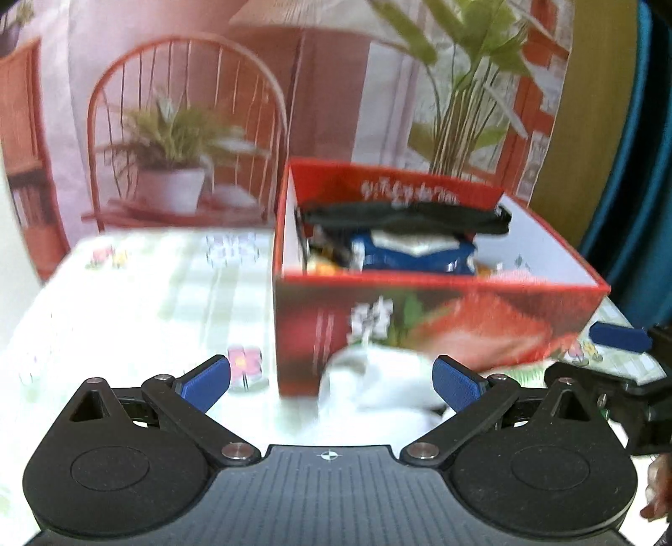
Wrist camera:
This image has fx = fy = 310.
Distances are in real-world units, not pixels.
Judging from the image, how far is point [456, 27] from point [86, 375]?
668 millimetres.
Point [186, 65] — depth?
373 millimetres.
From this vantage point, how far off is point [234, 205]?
538 millimetres.
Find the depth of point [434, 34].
358 millimetres.
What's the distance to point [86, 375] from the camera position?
217 millimetres.
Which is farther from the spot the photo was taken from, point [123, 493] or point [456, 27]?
Point [456, 27].
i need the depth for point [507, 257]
347 millimetres.
